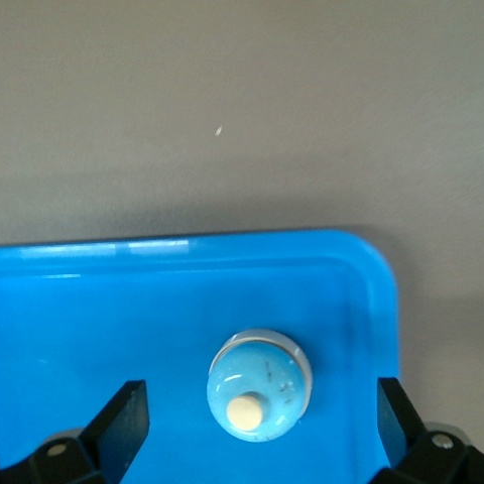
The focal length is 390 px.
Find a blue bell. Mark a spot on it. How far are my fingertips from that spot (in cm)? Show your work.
Where the fingertips would meet: at (261, 385), depth: about 16.4 cm
Blue bell: at (260, 383), depth: about 21.4 cm
Forward = object depth - fingertip depth = 21.4 - 16.4 = 5.0 cm
Right of the fingertips: about -0.4 cm
Down from the fingertips: about 1.7 cm
Straight-line distance = sqrt(forward^2 + right^2 + down^2) = sqrt(5.0^2 + (-0.4)^2 + 1.7^2) = 5.3 cm
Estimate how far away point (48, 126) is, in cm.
25.4
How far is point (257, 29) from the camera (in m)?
0.226
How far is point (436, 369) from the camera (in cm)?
23.7
